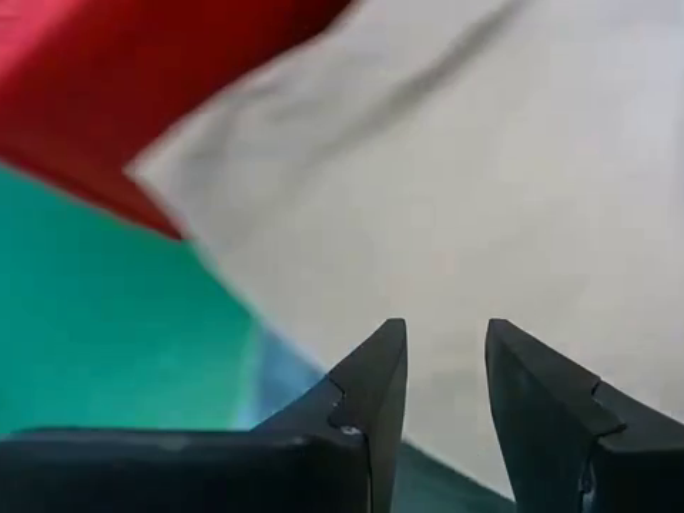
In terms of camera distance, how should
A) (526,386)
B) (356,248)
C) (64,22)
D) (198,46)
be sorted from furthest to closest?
(356,248), (198,46), (64,22), (526,386)

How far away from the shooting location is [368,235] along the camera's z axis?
0.942ft

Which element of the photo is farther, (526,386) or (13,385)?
(13,385)

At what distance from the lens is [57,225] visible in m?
0.34

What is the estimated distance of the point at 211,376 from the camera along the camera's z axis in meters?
0.31

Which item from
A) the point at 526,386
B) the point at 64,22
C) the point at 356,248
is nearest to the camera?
the point at 526,386

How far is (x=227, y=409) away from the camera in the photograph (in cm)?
30.2

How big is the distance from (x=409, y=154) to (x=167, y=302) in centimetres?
18.9

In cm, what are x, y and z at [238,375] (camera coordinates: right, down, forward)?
(-6.6, 7.7, 30.7)

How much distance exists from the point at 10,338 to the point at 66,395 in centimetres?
5.7

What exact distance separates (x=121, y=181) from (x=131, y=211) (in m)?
0.03

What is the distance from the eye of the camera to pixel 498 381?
9.1 centimetres

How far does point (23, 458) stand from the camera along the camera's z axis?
0.04 metres

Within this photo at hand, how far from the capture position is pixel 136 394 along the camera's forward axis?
1.025 feet

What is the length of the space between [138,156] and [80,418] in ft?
0.64

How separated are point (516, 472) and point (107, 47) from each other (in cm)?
17.2

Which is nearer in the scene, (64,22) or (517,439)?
(517,439)

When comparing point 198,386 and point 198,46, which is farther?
point 198,386

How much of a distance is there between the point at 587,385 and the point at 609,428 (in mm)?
13

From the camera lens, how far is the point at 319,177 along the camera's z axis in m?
0.29

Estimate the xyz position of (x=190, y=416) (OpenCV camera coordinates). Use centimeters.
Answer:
(-9.6, 10.3, 30.5)

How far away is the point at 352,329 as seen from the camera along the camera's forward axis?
0.28 meters

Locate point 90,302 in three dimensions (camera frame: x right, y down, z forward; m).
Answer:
(-0.169, 0.032, 0.330)
